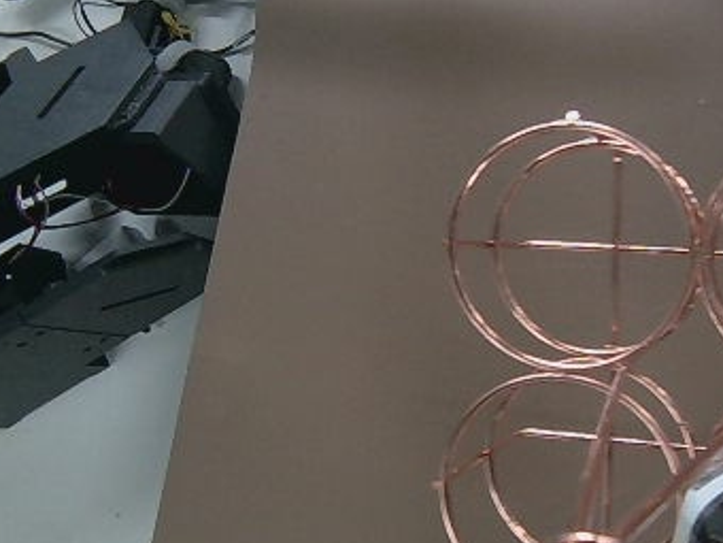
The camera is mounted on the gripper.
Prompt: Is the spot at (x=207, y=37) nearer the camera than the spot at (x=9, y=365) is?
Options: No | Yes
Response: No

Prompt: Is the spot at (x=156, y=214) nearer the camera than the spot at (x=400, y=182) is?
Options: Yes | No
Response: No

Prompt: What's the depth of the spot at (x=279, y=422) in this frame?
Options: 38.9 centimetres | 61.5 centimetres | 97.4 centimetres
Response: 61.5 centimetres

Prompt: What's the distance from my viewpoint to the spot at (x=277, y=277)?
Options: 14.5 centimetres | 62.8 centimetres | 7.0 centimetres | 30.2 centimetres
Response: 62.8 centimetres

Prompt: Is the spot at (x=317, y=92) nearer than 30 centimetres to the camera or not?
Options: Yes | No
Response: No

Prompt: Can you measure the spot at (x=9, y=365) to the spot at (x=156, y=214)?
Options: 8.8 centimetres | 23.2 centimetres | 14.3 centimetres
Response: 14.3 centimetres

